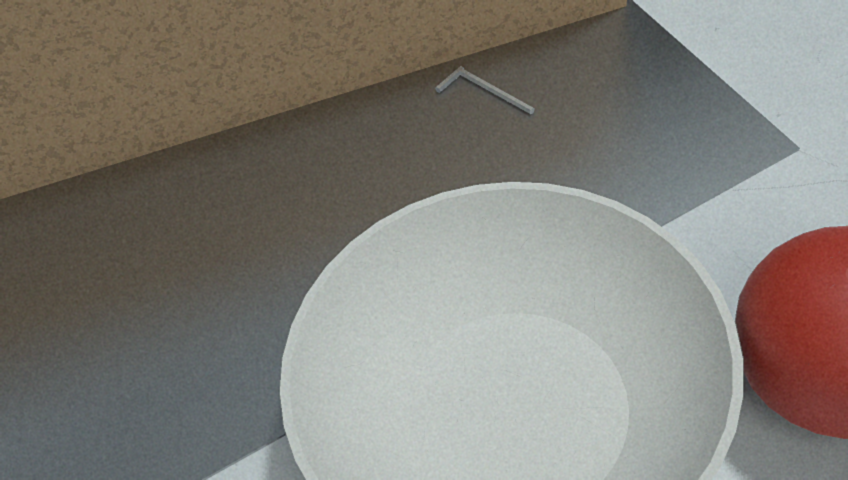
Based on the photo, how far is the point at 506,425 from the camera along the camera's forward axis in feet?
1.169

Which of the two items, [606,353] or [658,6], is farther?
[658,6]

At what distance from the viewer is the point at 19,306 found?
1.366 ft

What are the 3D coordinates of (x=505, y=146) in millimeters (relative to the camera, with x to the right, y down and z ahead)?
(33, -37, 435)

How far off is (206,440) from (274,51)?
0.521 feet

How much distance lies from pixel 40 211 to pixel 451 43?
184 millimetres

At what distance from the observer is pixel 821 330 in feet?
1.008

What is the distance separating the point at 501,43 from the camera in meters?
0.470

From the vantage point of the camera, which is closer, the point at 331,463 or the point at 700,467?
the point at 700,467

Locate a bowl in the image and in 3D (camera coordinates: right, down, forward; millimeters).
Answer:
(512, 347), at (30, 37, 374)

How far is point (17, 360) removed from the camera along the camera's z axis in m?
0.401

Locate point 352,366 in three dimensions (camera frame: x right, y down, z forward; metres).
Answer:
(-0.024, 0.042, 0.363)

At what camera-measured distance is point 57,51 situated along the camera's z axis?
1.332ft

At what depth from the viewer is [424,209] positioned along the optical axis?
37.4 cm

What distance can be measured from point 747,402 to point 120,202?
25.4 centimetres

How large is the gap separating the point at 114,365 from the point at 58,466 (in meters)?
0.041

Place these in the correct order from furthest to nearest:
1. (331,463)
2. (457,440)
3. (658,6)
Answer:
1. (658,6)
2. (457,440)
3. (331,463)

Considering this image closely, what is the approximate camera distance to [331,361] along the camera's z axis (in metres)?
0.357
